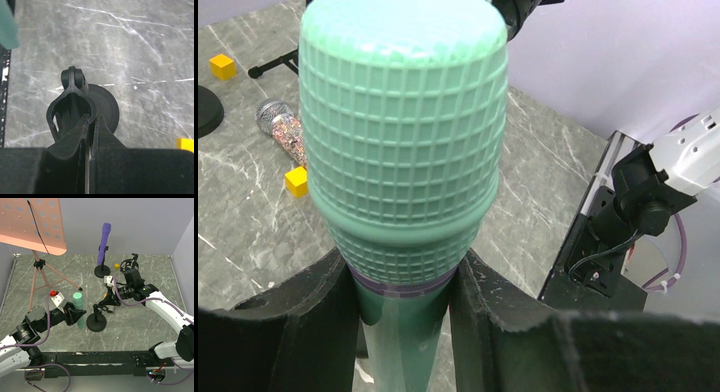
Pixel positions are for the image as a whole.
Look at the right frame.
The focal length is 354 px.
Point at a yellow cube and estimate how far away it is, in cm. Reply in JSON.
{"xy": [295, 181], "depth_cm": 43.6}
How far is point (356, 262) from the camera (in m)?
0.089
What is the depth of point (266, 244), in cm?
40.5
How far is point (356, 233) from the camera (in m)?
0.075
